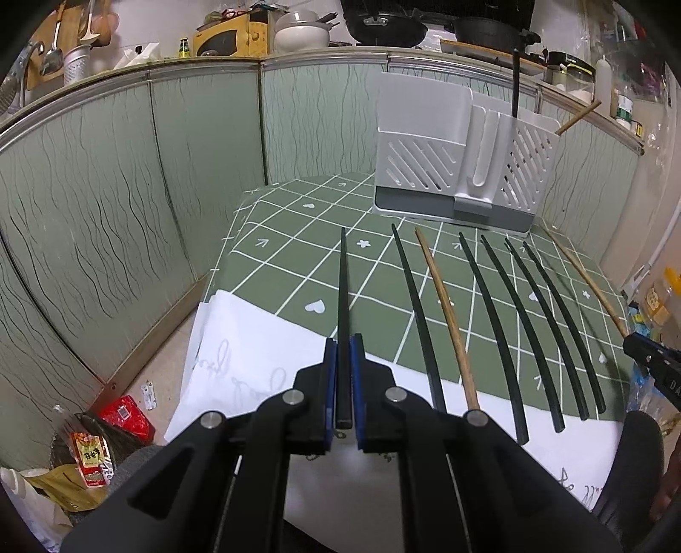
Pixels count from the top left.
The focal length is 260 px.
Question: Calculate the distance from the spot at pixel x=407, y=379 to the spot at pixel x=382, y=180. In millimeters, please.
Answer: 235 millimeters

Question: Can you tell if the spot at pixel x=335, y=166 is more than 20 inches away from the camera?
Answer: yes

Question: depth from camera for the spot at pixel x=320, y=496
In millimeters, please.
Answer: 105 millimeters

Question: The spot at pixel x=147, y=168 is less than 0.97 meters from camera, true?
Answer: yes

